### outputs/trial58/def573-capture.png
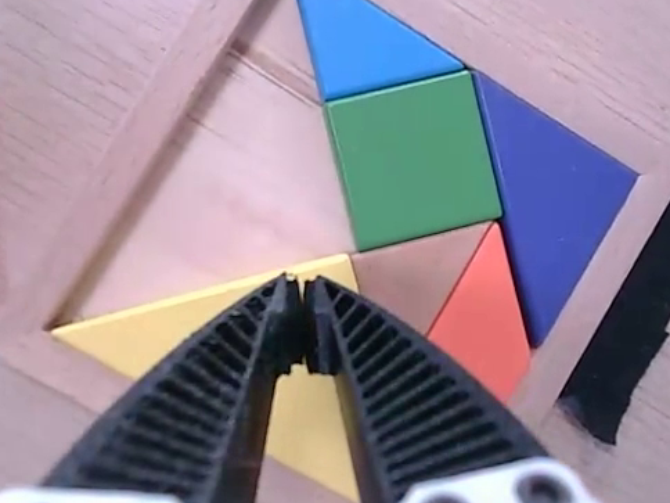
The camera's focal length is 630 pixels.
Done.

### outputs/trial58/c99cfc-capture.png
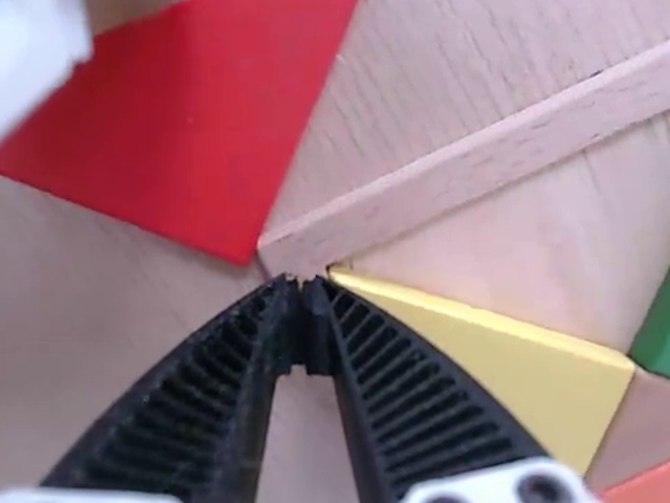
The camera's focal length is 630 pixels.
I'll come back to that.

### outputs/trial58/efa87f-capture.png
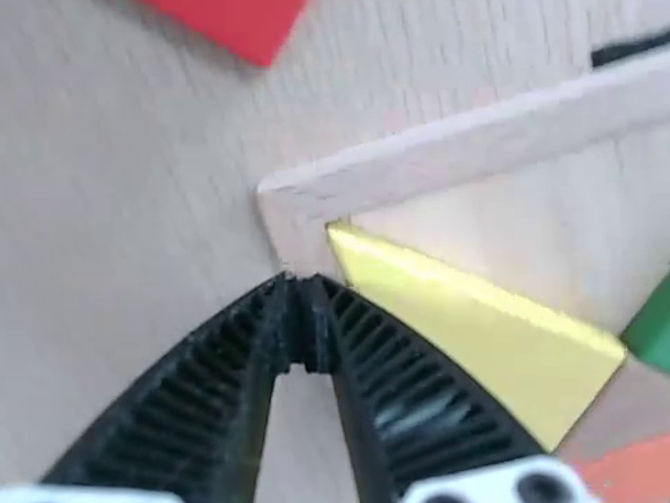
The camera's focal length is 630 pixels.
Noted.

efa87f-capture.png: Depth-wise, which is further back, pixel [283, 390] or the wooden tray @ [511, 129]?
pixel [283, 390]
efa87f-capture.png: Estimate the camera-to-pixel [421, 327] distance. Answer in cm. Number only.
12.6
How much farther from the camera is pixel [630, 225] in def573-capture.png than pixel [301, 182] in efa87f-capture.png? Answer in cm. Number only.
3.7
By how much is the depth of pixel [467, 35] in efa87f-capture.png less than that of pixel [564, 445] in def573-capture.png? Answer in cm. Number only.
5.1
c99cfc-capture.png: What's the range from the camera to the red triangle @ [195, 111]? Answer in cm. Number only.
12.2
